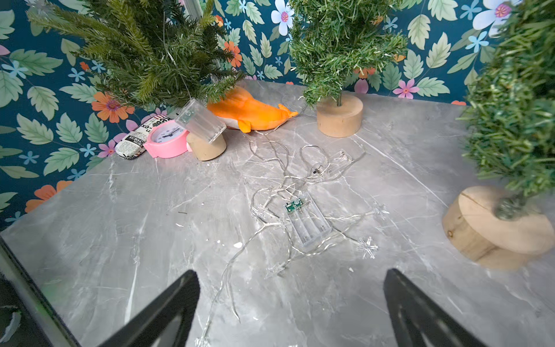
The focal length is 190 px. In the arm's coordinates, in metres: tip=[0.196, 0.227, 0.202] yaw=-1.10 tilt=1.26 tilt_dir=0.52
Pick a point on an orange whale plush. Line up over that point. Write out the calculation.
Orange whale plush: at (247, 114)
Going straight down, the gripper lands at: (311, 339)
Offset right in the picture ≈ -0.118 m
Offset up in the picture ≈ 0.389 m
Picture right, in the arm's axes = (cos(yaw), sin(yaw)) = (cos(-1.10), sin(-1.10)) = (0.454, -0.891)
Picture up, in the arm's axes = (-sin(yaw), cos(yaw)) = (0.891, 0.454)
Move = offset right · picture right + offset up · picture up = -0.118 · (0.454, -0.891) + 0.389 · (0.891, 0.454) = (0.293, 0.282) m
Target = tip + move = (0.196, 0.227) + (0.293, 0.282) = (0.489, 0.509) m
Distance to move = √(0.293² + 0.282²) = 0.407 m
Lined up before the move (within 0.02 m)? 0.407 ≥ 0.02, so no
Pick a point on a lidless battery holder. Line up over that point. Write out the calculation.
Lidless battery holder: at (311, 225)
Going straight down, the gripper lands at: (311, 339)
Offset right in the picture ≈ 0.011 m
Offset up in the picture ≈ 0.136 m
Picture right, in the arm's axes = (cos(yaw), sin(yaw)) = (cos(-1.10), sin(-1.10)) = (0.454, -0.891)
Picture up, in the arm's axes = (-sin(yaw), cos(yaw)) = (0.891, 0.454)
Move = offset right · picture right + offset up · picture up = 0.011 · (0.454, -0.891) + 0.136 · (0.891, 0.454) = (0.126, 0.052) m
Target = tip + move = (0.196, 0.227) + (0.126, 0.052) = (0.322, 0.279) m
Distance to move = √(0.126² + 0.052²) = 0.136 m
Lined up before the move (within 0.02 m)? 0.136 ≥ 0.02, so no
